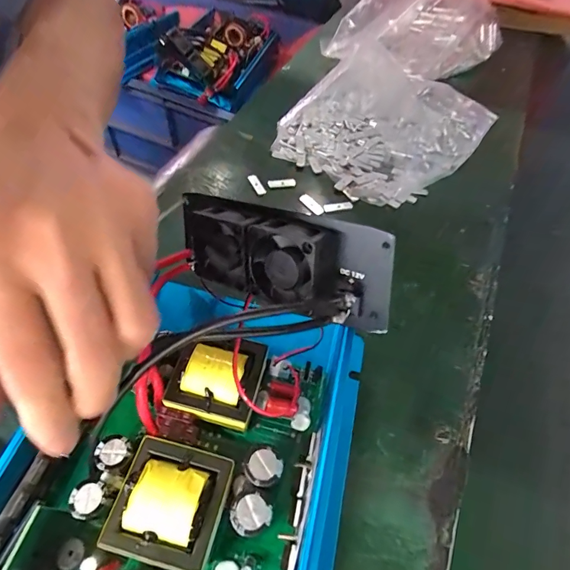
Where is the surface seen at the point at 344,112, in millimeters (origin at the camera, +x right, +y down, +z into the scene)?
(62, -181, 393)

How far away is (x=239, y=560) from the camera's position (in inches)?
6.81

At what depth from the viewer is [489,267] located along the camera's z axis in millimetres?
306

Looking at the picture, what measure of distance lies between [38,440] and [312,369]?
0.13 m

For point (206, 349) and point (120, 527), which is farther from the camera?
point (206, 349)

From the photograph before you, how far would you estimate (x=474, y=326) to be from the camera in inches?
10.80

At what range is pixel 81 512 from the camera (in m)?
0.16

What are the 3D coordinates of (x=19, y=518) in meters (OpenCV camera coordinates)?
(-0.118, 0.103, 0.166)

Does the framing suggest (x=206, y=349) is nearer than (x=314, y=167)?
Yes

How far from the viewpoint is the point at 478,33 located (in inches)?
18.17

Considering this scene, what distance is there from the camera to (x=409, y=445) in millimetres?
223

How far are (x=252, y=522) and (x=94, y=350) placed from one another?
95 mm

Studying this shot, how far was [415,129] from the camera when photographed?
395mm

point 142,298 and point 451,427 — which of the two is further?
point 451,427

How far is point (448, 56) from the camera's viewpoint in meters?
0.46

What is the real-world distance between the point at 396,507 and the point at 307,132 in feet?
1.08

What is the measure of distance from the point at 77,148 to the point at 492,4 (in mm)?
515

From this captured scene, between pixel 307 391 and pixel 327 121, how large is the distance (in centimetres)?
28.7

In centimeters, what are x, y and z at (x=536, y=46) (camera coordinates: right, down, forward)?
(38.8, -36.8, 58.1)

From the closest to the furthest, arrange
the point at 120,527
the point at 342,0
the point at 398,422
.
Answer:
the point at 120,527 < the point at 398,422 < the point at 342,0

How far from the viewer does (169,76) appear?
0.65 meters

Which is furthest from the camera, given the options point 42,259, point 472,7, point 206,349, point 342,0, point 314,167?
point 342,0

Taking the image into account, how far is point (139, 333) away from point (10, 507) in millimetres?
102
